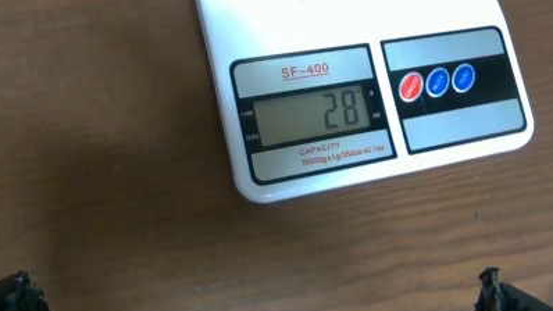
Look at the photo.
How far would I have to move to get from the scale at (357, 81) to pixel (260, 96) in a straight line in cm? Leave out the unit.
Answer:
4.7
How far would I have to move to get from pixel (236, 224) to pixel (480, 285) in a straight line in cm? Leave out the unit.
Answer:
11.7
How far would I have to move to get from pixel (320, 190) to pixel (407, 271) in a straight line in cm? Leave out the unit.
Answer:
5.6
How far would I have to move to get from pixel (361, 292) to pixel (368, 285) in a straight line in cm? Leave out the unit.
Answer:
0.4
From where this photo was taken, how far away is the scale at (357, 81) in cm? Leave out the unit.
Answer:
20.8
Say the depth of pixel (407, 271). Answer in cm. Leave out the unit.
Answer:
20.8
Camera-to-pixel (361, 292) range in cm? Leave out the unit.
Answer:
20.1
